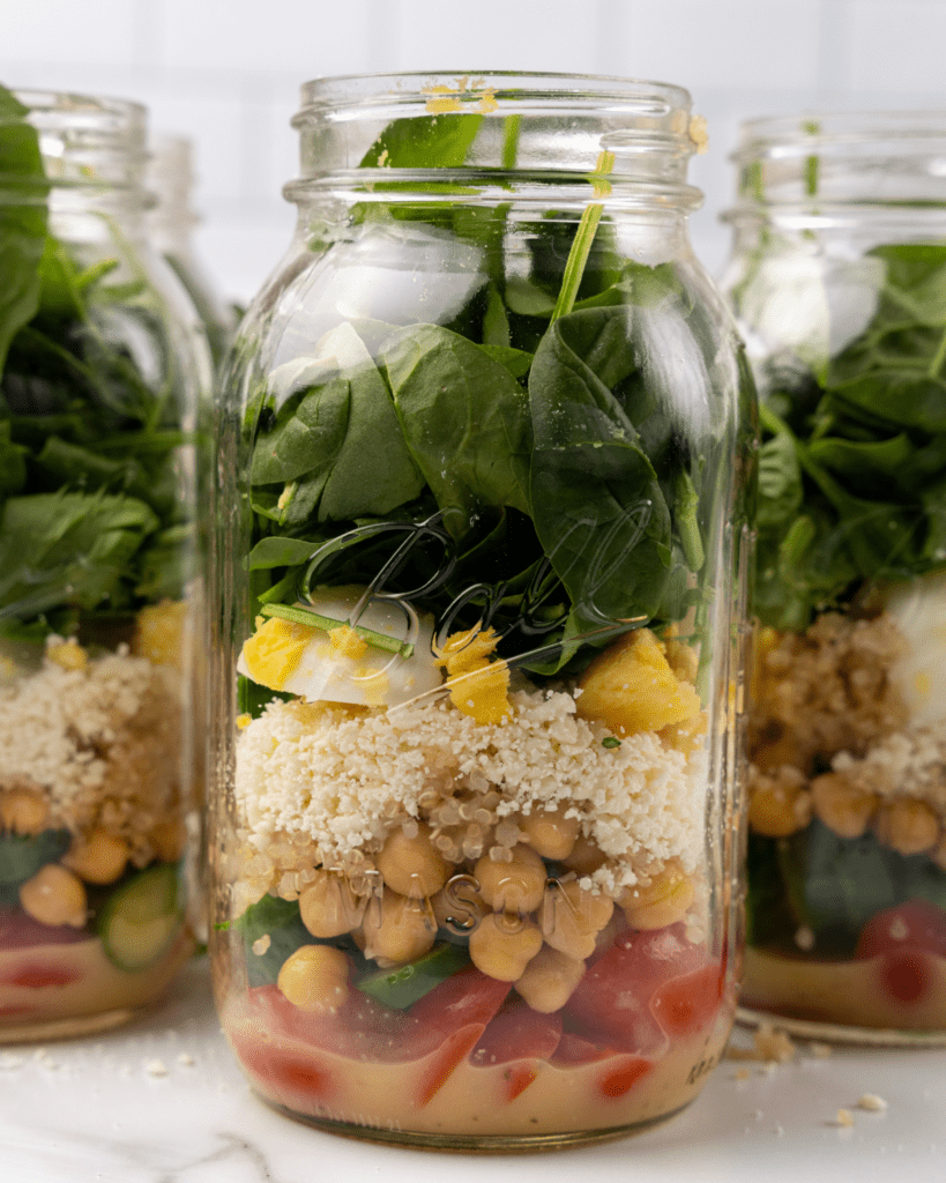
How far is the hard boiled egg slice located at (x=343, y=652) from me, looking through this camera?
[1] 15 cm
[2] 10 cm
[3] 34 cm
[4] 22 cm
[3]
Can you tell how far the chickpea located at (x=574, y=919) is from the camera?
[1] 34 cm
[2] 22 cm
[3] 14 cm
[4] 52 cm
[1]
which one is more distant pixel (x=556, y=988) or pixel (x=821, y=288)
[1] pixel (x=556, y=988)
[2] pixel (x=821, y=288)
[2]
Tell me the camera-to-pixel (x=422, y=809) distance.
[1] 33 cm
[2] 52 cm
[1]
